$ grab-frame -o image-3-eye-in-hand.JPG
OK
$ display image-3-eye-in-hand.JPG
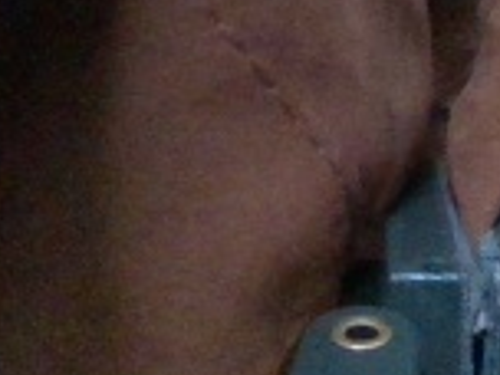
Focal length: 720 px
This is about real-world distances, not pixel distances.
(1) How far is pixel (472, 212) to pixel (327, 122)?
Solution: 1.0 in.
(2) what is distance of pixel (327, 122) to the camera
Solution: 4.0 in.
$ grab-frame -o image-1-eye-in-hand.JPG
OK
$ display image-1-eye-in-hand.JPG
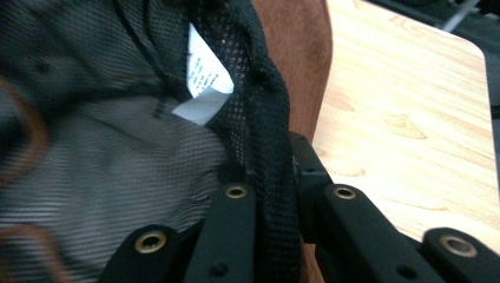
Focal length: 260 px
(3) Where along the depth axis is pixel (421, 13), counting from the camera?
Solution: 59.5 in.
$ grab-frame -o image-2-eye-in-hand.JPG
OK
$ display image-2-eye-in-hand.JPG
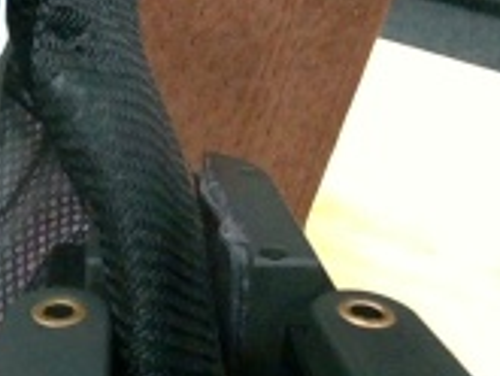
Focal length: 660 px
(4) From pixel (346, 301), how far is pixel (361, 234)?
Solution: 11.9 in.
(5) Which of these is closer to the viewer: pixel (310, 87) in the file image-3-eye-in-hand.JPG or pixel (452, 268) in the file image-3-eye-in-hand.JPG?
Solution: Pixel (452, 268) in the file image-3-eye-in-hand.JPG.
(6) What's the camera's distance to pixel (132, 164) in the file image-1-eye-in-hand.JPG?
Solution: 6.8 in.
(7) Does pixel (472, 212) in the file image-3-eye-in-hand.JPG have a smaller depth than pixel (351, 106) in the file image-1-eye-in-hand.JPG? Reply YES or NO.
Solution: YES.
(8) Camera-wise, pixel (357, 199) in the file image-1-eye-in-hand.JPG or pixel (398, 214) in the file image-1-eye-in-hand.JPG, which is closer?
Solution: Pixel (357, 199) in the file image-1-eye-in-hand.JPG.
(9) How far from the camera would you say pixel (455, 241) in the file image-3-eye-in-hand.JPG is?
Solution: 3.4 in.
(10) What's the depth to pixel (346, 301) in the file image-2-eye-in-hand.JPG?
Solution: 3.0 in.
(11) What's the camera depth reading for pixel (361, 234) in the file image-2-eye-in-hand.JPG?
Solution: 14.8 in.
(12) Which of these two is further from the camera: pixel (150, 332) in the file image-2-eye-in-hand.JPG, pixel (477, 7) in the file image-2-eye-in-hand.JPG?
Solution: Pixel (477, 7) in the file image-2-eye-in-hand.JPG.
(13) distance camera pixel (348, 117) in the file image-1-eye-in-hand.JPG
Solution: 8.9 in.
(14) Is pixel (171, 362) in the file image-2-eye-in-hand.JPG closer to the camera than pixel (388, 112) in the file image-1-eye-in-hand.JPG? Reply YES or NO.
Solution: YES.
